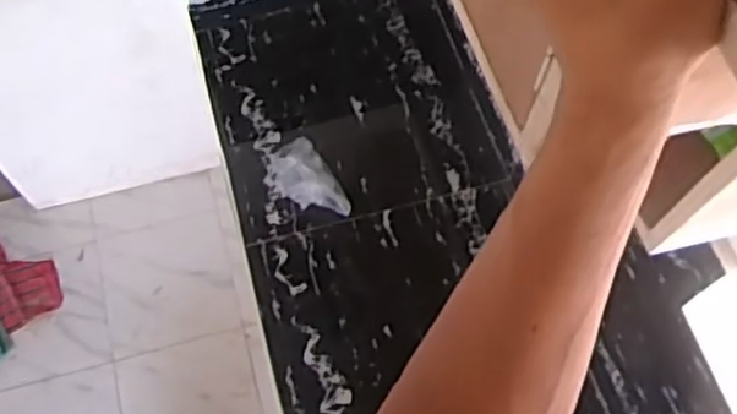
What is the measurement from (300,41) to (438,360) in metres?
1.83

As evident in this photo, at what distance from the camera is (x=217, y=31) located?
82.56 inches

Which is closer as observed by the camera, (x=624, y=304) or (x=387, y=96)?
(x=624, y=304)

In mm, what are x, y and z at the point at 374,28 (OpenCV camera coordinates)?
(14, -487, 2103)

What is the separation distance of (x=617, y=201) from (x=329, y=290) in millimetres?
1483

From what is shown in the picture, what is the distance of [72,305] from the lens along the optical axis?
8.841 feet

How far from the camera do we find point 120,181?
2774 millimetres

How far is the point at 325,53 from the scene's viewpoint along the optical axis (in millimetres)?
2113

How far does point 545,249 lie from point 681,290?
3.049 feet

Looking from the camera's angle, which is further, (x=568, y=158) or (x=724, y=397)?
(x=724, y=397)

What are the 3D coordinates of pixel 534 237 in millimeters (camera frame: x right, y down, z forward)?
(70, 12, 339)

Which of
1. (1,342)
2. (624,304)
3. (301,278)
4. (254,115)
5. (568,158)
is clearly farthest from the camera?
(1,342)

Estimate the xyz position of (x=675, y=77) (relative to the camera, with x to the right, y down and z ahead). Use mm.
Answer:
(108, -46, 283)

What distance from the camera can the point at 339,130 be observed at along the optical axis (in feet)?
6.57

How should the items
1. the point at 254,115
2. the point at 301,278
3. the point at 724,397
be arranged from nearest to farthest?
the point at 724,397 → the point at 301,278 → the point at 254,115

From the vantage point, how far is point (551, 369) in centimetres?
37.0

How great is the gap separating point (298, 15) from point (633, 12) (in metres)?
1.96

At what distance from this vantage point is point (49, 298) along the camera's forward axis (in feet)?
8.93

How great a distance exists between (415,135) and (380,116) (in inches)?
4.17

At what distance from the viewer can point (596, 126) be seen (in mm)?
303

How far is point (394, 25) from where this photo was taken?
2083mm

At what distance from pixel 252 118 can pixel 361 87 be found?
304 mm

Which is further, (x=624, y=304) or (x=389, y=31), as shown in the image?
(x=389, y=31)
